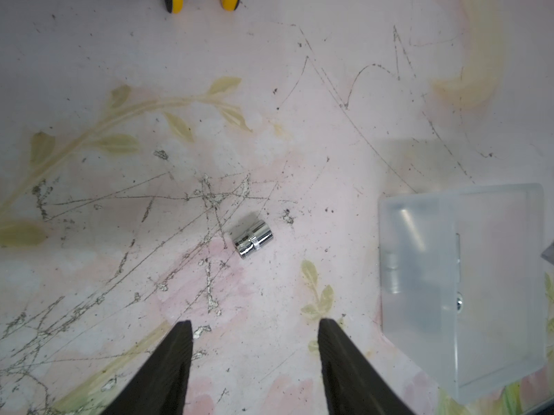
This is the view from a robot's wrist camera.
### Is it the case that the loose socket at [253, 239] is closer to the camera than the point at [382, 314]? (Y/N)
Y

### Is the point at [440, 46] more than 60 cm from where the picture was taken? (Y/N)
N

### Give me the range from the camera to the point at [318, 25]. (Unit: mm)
209

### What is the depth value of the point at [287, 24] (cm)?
19.7

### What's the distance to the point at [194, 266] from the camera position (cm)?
17.3

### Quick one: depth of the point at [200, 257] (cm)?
17.5

